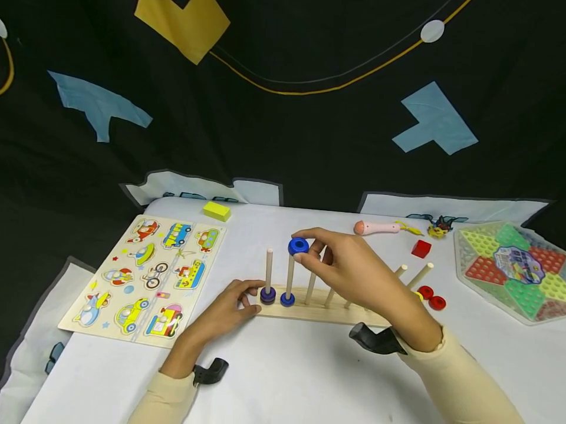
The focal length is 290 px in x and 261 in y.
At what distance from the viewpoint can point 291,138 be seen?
0.537 m

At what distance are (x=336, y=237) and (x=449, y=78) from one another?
1.132 ft

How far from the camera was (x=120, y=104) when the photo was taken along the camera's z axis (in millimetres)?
495

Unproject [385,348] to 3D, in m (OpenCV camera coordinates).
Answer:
(0.124, 0.184, 0.344)

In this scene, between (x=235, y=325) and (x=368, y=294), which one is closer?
(x=368, y=294)

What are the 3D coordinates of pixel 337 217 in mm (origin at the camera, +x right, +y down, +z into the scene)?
(138, 15, 724)

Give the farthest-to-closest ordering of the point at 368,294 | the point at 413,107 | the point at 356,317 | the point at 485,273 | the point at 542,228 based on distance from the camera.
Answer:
the point at 542,228
the point at 485,273
the point at 356,317
the point at 413,107
the point at 368,294

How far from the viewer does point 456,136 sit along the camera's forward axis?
19.22 inches

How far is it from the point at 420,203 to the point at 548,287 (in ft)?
1.039

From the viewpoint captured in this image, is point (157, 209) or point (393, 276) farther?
point (157, 209)

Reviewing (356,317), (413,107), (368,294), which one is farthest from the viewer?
(356,317)

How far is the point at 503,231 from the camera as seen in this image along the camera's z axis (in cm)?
68.6

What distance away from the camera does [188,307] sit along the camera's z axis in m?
0.552

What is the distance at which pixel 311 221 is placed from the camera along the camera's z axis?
72.5cm

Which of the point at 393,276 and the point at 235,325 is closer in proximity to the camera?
the point at 393,276

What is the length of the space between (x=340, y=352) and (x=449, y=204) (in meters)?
0.455

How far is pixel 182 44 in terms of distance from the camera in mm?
417

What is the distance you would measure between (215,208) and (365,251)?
0.456 metres

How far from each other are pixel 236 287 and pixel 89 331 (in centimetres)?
27.2

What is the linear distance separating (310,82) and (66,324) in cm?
62.5

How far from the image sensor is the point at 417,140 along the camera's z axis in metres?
0.507

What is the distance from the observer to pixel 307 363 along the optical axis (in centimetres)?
49.7

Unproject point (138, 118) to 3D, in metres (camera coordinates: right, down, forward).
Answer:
(-0.257, -0.186, 0.517)
